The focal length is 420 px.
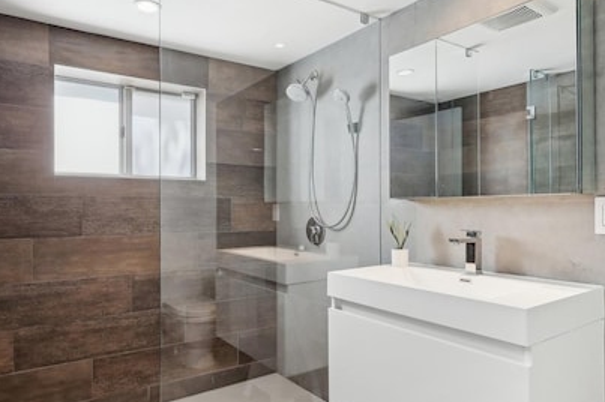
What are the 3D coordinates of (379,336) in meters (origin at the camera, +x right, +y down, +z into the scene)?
(0.28, 0.50, 1.56)

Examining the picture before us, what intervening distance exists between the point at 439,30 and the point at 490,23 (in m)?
0.37

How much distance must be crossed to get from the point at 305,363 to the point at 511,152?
134 cm

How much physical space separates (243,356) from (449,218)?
1.16m

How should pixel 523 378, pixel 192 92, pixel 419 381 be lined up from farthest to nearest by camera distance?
pixel 192 92, pixel 419 381, pixel 523 378

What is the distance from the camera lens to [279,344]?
205cm

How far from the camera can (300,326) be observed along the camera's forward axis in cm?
211

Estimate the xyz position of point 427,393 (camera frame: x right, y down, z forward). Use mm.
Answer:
(407, 637, 1399)

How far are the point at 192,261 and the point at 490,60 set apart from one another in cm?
151

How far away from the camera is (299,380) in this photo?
6.89ft

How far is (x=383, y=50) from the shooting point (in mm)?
2329

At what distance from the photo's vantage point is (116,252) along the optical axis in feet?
7.99

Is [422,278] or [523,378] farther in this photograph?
[422,278]

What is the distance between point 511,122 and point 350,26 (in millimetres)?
997

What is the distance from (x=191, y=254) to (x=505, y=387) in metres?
1.28

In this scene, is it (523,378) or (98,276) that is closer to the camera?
(523,378)

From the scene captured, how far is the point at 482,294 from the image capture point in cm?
143

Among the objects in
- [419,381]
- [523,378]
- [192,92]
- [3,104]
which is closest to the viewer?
[523,378]

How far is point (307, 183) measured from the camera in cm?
210

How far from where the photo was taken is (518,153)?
1.71 m

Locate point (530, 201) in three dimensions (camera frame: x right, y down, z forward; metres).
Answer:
(0.90, 0.01, 1.73)

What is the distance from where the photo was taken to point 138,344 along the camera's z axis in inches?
97.8
